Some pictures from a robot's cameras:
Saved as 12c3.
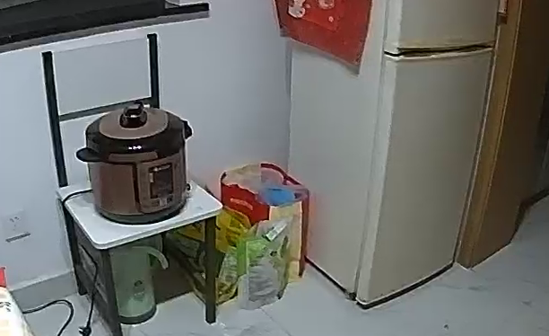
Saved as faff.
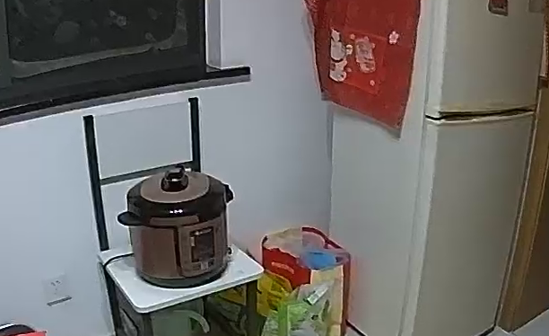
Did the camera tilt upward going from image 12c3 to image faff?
yes
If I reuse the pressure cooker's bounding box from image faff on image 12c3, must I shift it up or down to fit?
up
